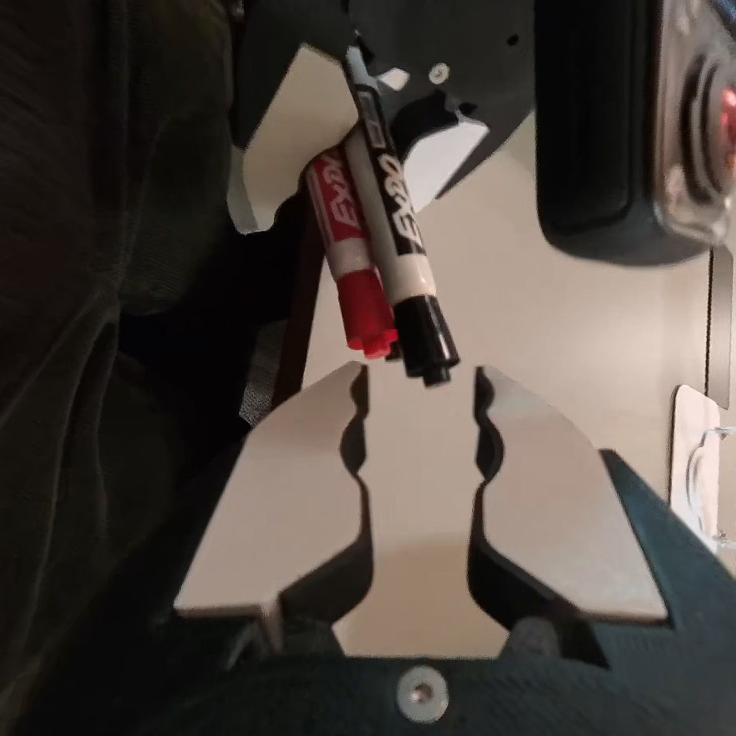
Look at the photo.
(1) Determine the distance from the surface at (181,281) to the surface at (415,340).
Solution: 190 millimetres
(2) Camera-to-surface at (453,417) range?
Solution: 270 millimetres
(3) The surface at (268,237) is how far from the camera?
Solution: 294 millimetres
(4) What's the camera's distance to the surface at (339,459)?
Solution: 91 millimetres
(5) Is the surface at (3,529) more remote from the camera than the surface at (181,281)? (Y/N)
Solution: N
(6) Need the camera-distance difference: the surface at (69,84) minus the surface at (415,340).
Solution: 64 millimetres
